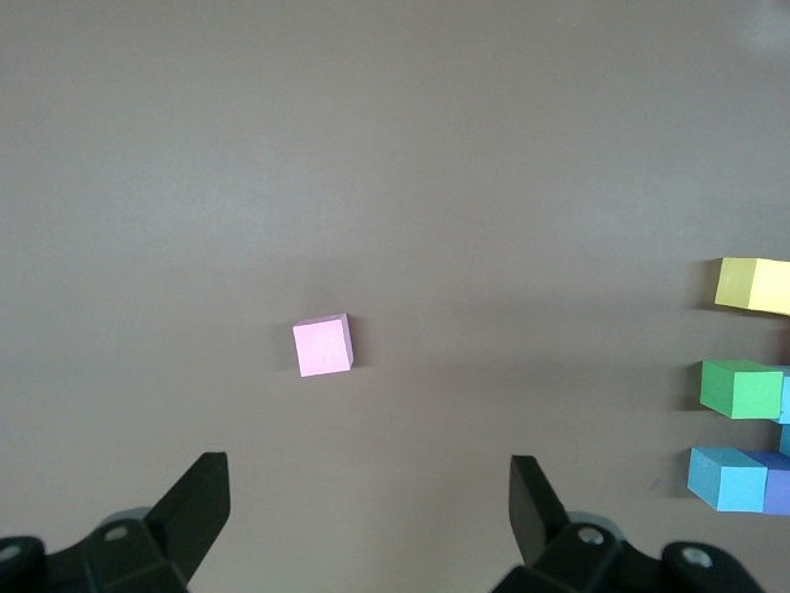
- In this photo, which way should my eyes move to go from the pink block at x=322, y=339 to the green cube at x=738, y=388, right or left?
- right
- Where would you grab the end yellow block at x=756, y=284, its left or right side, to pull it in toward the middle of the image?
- left
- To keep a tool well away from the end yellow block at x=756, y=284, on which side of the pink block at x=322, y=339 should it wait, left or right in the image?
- left
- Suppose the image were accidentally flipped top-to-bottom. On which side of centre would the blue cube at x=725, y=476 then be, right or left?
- right
